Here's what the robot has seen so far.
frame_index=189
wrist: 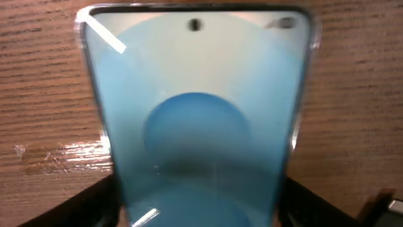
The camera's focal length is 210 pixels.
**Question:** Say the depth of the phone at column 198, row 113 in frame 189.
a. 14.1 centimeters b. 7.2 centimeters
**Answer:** b

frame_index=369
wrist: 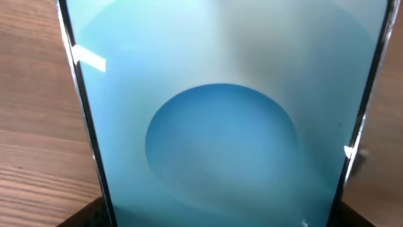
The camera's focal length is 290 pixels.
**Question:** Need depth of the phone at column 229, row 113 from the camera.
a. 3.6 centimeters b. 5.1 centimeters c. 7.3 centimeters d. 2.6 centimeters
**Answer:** c

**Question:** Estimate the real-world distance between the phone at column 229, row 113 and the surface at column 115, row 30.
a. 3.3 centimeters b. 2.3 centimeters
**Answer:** a

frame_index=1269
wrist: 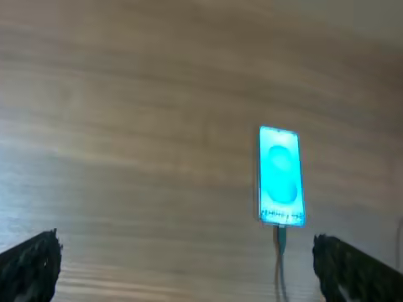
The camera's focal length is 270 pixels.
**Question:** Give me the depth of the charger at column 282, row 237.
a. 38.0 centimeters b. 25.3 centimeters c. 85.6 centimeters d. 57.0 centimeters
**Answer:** a

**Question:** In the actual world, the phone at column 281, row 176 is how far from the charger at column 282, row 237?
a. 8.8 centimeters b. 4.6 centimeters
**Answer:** a

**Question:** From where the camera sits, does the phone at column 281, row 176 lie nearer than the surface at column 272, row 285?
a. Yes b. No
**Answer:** b

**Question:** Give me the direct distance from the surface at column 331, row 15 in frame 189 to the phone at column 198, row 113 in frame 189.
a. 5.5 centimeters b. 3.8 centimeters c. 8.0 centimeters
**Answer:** a

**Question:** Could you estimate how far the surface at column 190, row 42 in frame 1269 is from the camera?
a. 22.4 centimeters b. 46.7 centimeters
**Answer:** b

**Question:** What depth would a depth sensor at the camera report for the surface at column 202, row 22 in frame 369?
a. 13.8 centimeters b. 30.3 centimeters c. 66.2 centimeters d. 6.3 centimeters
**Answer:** d

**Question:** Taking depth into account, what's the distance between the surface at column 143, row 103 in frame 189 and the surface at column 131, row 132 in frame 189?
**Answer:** 1.3 centimeters.

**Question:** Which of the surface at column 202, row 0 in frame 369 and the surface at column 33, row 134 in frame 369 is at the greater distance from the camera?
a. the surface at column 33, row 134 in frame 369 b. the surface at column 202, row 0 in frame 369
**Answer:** a

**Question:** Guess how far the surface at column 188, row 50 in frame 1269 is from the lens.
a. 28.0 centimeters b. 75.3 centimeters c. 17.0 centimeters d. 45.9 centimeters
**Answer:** d

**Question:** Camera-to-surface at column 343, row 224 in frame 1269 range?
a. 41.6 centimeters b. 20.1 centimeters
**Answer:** a

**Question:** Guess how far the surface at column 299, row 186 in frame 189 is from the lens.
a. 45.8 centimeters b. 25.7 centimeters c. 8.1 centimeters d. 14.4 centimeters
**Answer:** c

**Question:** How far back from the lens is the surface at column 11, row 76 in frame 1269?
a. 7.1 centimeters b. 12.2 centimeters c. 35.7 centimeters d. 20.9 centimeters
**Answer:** c

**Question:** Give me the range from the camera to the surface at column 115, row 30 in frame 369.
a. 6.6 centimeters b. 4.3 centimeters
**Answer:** a

